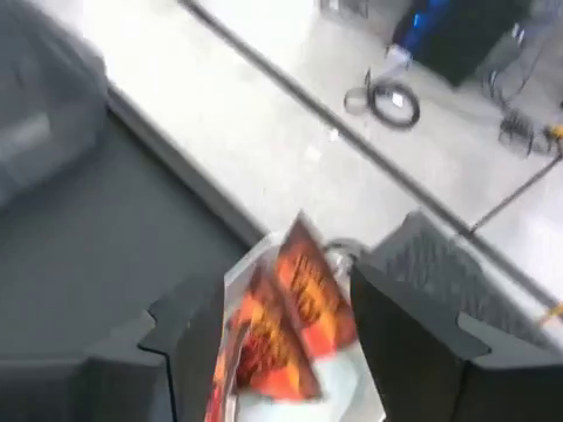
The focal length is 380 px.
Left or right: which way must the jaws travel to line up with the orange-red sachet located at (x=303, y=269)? right
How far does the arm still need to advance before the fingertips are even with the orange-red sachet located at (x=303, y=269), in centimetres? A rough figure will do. 12 cm
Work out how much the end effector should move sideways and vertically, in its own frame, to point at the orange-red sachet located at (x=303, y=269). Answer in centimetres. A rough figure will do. right: 2 cm and down: 7 cm
